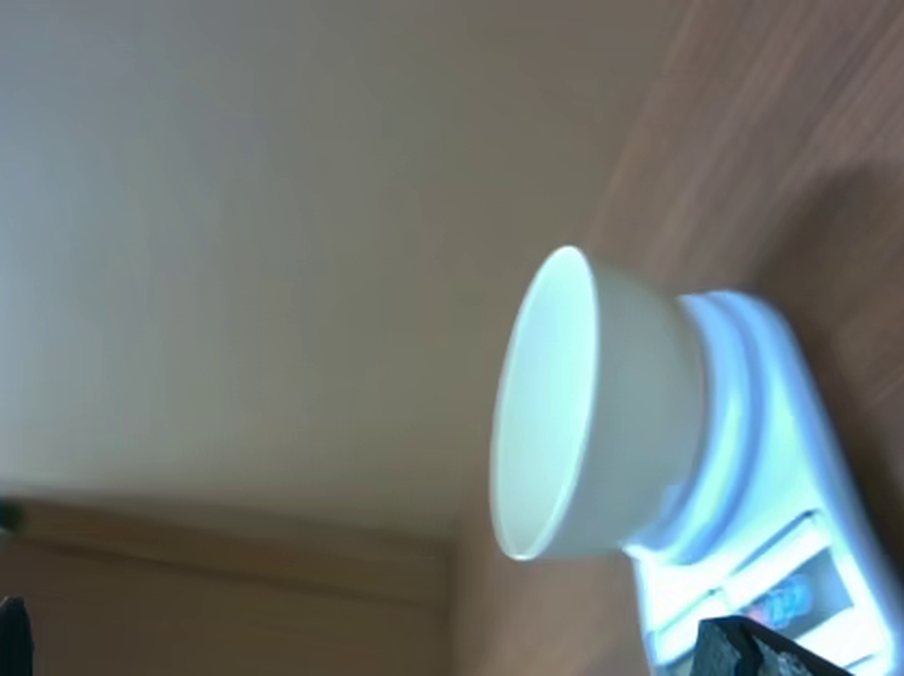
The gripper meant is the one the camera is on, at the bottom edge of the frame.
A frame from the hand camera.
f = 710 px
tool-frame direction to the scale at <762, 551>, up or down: Down.
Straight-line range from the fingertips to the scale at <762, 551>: 0.259 m.
